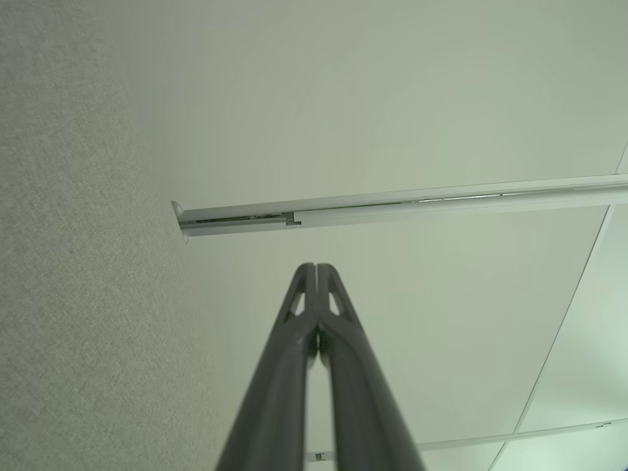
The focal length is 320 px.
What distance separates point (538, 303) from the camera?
89.2 centimetres

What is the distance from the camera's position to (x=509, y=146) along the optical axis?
2.277 ft

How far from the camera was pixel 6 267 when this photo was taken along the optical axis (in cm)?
15.7

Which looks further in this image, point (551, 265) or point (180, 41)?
point (551, 265)

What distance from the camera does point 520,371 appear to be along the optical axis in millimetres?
1024

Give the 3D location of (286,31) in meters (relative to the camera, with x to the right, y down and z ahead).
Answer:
(-0.048, -0.365, 0.582)

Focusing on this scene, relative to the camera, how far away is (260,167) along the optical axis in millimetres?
693

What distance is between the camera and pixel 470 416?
3.683 ft

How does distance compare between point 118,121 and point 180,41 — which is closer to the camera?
point 118,121

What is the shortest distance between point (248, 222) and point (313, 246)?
0.162 m

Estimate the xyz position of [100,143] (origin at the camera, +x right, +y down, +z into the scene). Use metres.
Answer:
(-0.166, -0.072, 0.253)

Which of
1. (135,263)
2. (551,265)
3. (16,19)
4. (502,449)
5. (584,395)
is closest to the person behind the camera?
(16,19)

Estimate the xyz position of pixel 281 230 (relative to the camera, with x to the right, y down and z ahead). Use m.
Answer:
(-0.075, -0.012, 0.751)

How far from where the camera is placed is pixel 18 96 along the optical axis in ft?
0.585

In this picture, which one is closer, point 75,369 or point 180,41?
point 75,369

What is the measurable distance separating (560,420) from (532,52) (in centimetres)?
134.8

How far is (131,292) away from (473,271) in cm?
80.8

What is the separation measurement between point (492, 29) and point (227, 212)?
25.43 inches

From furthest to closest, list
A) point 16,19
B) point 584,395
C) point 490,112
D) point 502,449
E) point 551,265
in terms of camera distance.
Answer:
point 502,449 > point 584,395 > point 551,265 > point 490,112 > point 16,19

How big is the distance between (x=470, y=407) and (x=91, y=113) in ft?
4.354

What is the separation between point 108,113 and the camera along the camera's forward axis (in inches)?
10.64

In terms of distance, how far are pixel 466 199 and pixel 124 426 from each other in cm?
75.6

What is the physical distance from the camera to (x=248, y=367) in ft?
3.103
